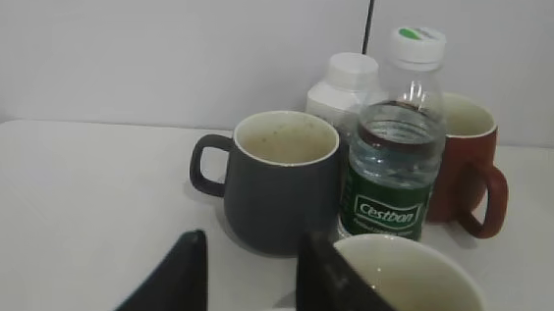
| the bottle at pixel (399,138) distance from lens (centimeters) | 30.4 |
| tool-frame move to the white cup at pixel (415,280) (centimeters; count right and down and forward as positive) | 9.1, 9.1, 11.8 |
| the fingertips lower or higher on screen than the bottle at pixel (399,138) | lower |
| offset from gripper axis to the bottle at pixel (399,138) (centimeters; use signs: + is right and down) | 9.5, 3.5 |
